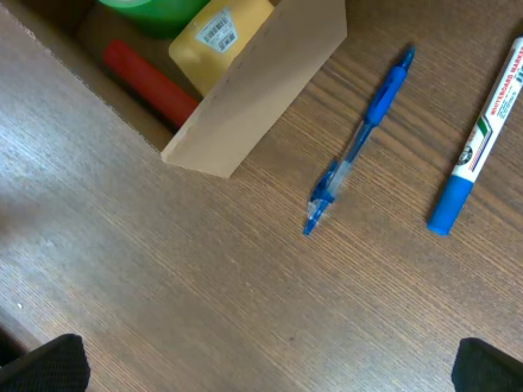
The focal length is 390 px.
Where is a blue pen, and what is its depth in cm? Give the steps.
Location: (327, 189)
Endpoints: (304, 228), (412, 48)
Span in the image = √((412 - 304)² + (228 - 48)²) = 210 px
Physical span ≈ 14.3 cm
Depth = focal length · physical span / span in the image = 390 · 14.3 / 210 = 26.6 cm
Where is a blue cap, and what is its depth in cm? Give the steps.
Location: (459, 185)
Endpoints: (436, 231), (462, 178)
Span in the image = √((462 - 436)² + (231 - 178)²) = 59 px
Physical span ≈ 3.8 cm
Depth = focal length · physical span / span in the image = 390 · 3.8 / 59 = 25.1 cm
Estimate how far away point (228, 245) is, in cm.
29.4
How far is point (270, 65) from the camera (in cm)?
21.1
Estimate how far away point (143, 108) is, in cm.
26.8
